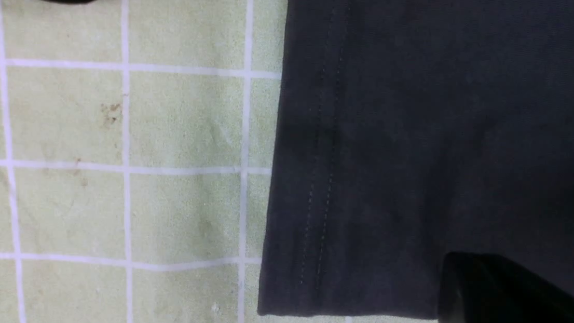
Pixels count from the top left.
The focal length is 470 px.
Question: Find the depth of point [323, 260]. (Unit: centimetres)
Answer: The depth is 19.1 centimetres.

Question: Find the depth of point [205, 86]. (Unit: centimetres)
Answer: The depth is 18.8 centimetres.

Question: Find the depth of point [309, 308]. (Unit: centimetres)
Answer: The depth is 19.2 centimetres.

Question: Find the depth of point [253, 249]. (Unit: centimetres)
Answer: The depth is 20.2 centimetres.

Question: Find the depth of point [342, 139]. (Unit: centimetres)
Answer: The depth is 18.6 centimetres.

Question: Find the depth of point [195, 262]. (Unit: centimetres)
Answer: The depth is 20.0 centimetres.

